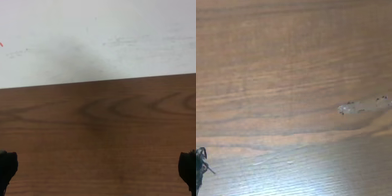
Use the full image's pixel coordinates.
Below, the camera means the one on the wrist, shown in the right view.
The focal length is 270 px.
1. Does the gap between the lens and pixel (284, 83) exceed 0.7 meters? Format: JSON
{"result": false}
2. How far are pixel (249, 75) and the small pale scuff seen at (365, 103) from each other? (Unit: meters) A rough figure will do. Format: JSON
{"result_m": 0.17}
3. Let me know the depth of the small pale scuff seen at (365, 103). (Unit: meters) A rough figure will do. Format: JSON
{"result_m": 0.39}
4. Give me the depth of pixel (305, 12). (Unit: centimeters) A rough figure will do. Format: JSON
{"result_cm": 39}
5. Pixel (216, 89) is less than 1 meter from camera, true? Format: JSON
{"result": true}
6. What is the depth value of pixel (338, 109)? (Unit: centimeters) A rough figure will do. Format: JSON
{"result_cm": 39}
